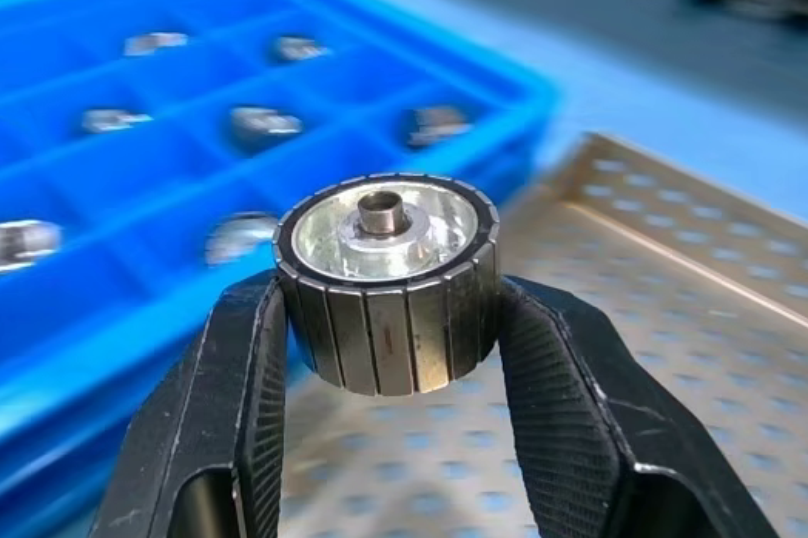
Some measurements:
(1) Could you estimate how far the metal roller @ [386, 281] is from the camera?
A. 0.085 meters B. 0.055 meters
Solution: A
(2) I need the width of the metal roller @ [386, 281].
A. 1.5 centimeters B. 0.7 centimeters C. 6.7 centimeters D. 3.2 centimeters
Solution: D
